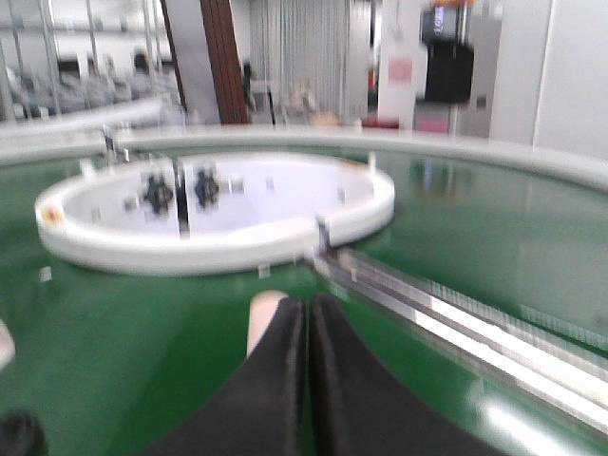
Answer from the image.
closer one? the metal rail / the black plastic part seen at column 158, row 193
the metal rail
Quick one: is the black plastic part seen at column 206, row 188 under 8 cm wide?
yes
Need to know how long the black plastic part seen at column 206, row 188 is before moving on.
8.8 cm
